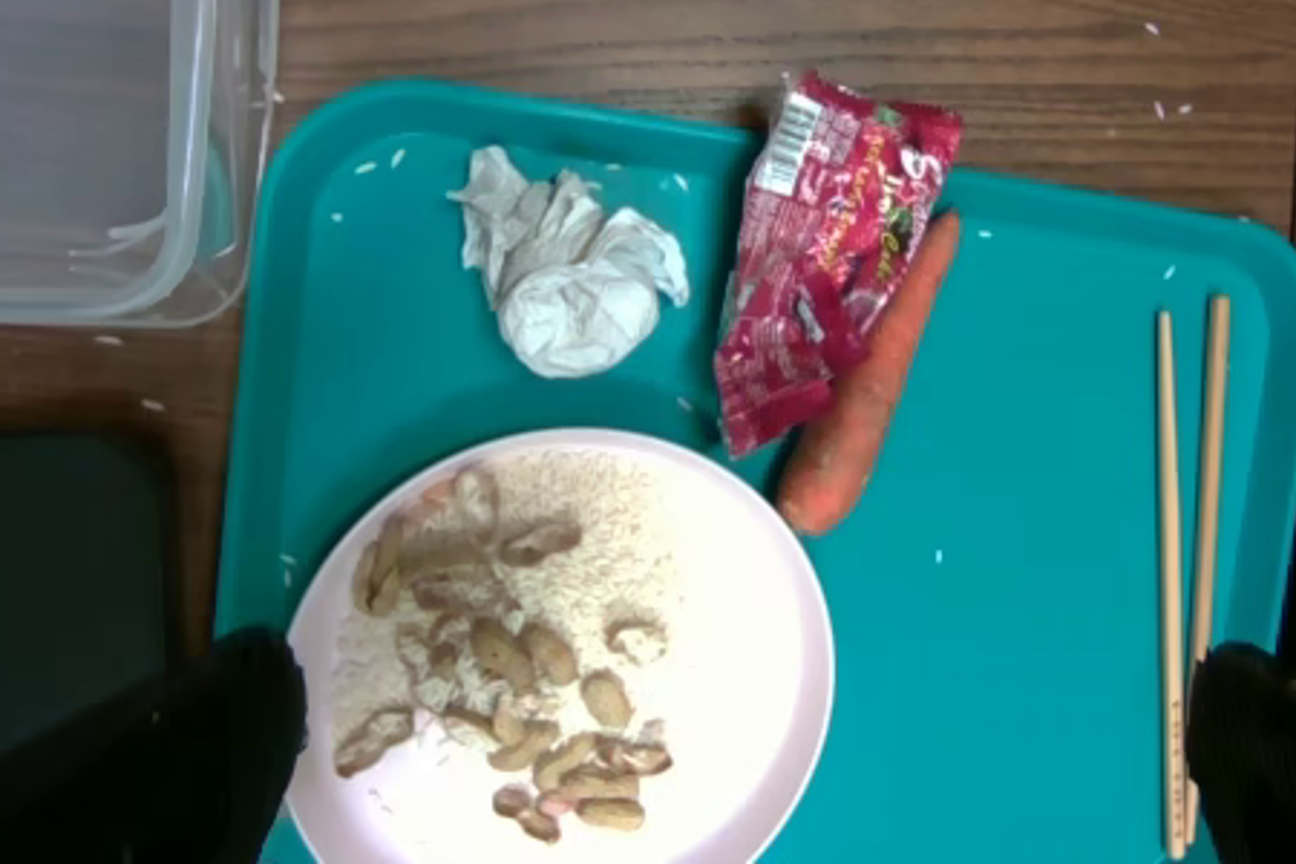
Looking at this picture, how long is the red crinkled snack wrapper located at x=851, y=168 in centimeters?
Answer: The real-world length of the red crinkled snack wrapper located at x=851, y=168 comes to approximately 12.8 centimeters.
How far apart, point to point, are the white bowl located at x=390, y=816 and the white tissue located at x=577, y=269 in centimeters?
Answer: Measured point to point, the white bowl located at x=390, y=816 and the white tissue located at x=577, y=269 are 19.8 centimeters apart.
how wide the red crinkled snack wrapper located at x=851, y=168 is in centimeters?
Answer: The span of the red crinkled snack wrapper located at x=851, y=168 from edge to edge is 5.7 centimeters.
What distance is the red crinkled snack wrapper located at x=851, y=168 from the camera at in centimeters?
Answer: The red crinkled snack wrapper located at x=851, y=168 appears at a camera distance of 31.7 centimeters.
